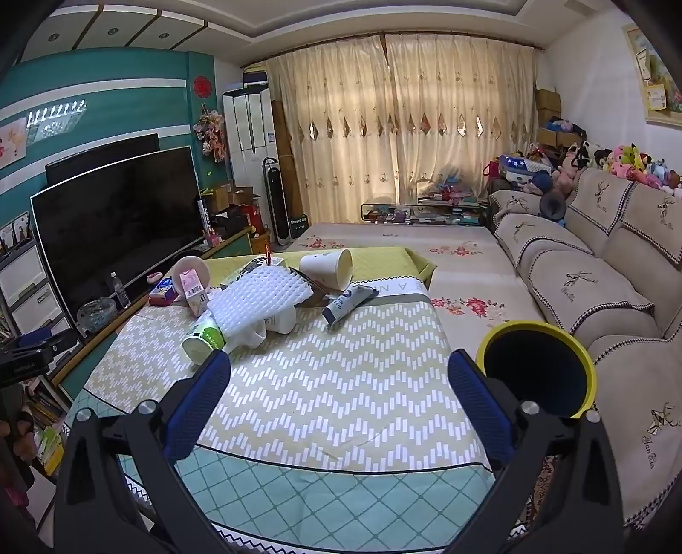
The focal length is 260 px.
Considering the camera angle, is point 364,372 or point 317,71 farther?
point 317,71

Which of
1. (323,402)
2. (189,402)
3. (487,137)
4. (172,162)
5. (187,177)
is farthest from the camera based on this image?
(487,137)

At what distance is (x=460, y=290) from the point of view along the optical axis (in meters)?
1.347

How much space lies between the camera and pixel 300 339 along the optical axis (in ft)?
1.219

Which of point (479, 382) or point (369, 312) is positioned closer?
point (479, 382)

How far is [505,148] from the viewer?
6.888 ft

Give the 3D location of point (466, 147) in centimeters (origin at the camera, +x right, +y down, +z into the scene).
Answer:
(134.3, -139.7, 227.4)

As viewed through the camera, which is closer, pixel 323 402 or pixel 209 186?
pixel 323 402

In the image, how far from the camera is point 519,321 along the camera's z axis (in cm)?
39.3

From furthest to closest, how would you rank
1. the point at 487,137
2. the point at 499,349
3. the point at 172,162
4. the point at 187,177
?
the point at 487,137 > the point at 187,177 > the point at 172,162 > the point at 499,349

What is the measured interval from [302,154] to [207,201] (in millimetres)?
1284

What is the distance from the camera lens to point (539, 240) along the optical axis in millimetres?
1195

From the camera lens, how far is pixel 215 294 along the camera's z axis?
1.678ft

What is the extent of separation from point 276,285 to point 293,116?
290.8 centimetres

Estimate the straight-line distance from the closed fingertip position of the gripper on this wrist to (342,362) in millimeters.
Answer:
209

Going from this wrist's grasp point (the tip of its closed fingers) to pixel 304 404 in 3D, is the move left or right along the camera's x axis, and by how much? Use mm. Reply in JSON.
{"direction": "left", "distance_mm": 41}

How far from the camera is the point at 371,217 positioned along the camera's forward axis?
2654 millimetres

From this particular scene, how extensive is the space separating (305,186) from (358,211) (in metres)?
0.687

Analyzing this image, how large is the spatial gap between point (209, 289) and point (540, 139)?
9.398 feet

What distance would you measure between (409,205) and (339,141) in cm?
105.2

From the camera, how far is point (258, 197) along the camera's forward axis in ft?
8.246

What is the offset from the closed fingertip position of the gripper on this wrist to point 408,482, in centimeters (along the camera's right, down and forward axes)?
(6.1, 14.6, 4.9)

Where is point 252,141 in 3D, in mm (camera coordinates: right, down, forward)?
(-892, -1434, 2342)

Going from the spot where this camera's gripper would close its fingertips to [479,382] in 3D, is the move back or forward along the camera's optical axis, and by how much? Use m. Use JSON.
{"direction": "back", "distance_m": 0.054}

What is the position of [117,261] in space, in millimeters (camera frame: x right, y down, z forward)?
(-1484, -125, 1285)

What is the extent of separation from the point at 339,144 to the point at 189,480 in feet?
9.845

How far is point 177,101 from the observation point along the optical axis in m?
1.673
